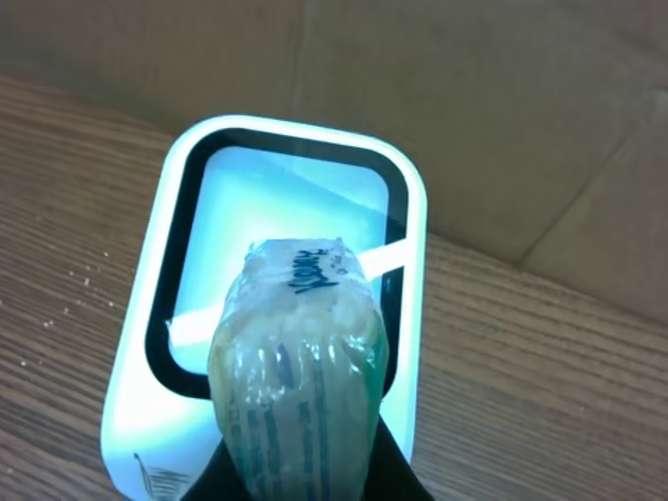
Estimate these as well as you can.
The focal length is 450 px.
Input: Checking: how far is the scanner at x=155, y=251 from my camera right now? In centimetres, please.
Output: 13.1 cm
Input: Can you tell me whether the surface at x=441, y=64 or the surface at x=518, y=223 is closer to the camera?
Output: the surface at x=441, y=64
Input: When you look at this picture and think about how far things are from the camera, which would you say is nearer, the surface at x=578, y=36 or the surface at x=242, y=341?
Output: the surface at x=242, y=341
Input: Is the surface at x=664, y=287 less than 9 cm out from the lens?
Output: no
Input: is the camera less than 12 cm away from the surface at x=561, y=22
Output: no
Input: How much distance separates the camera from the surface at x=459, y=32? In centimetres, please.
Output: 17.5 cm
Input: Quick check: how far is the surface at x=459, y=32 from the scanner at x=155, y=251? In centimetres, please.
Output: 13.9 cm
Input: The surface at x=441, y=64 from the surface at x=578, y=36, distance? In centimetres, please.
Output: 5.0 cm
